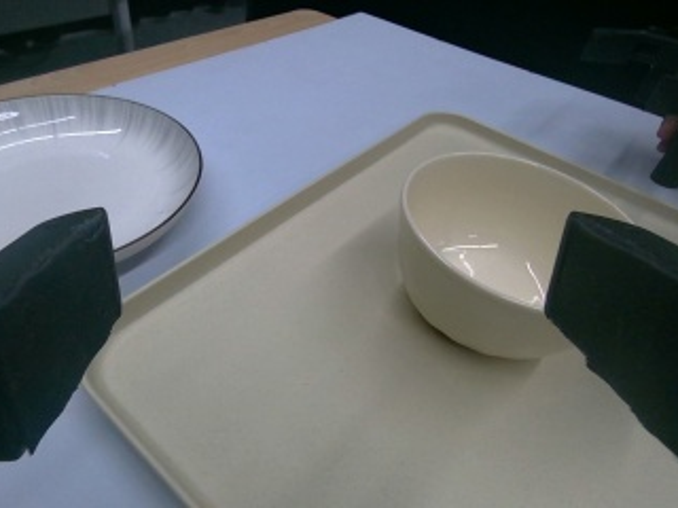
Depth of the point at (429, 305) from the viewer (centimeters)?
23.5cm.
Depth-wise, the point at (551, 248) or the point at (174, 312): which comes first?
The point at (174, 312).
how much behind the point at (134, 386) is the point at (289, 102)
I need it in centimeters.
22.7cm.
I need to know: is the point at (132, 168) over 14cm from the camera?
Yes.
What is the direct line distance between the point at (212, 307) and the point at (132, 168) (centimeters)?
13.4cm.
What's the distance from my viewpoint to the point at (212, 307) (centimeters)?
24.4cm.
